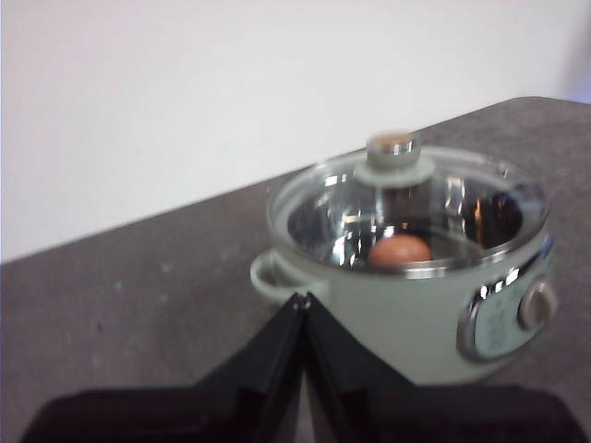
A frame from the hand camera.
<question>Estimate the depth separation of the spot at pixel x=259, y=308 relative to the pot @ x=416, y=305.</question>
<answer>8.0 in.</answer>
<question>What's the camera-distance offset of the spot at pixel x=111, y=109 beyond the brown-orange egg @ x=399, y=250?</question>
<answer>10.4 in.</answer>
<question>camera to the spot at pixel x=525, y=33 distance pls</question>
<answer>39.7 in.</answer>
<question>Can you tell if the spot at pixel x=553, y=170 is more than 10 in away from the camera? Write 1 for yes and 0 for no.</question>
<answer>1</answer>
